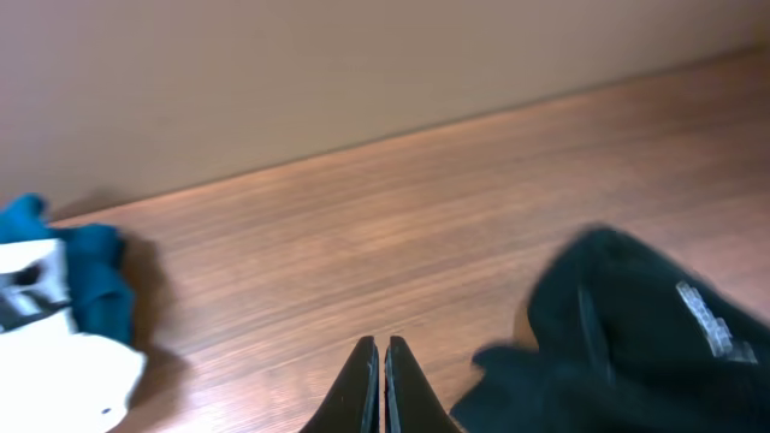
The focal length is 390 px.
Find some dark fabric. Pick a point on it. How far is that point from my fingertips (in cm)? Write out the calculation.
Where the fingertips would meet: pixel (381, 355), depth ≈ 9.5 cm
Dark fabric: pixel (100, 292), depth ≈ 37.8 cm
Forward = object depth − fingertip depth = 37.8 − 9.5 = 28.3 cm
Right of the fingertips ≈ -27.8 cm
Down from the fingertips ≈ 4.0 cm
Straight-line distance = √(forward² + right² + down²) = √(28.3² + (-27.8)² + 4.0²) = 39.9 cm
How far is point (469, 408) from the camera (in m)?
0.365
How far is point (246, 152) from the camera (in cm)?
52.9
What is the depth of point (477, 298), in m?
0.431
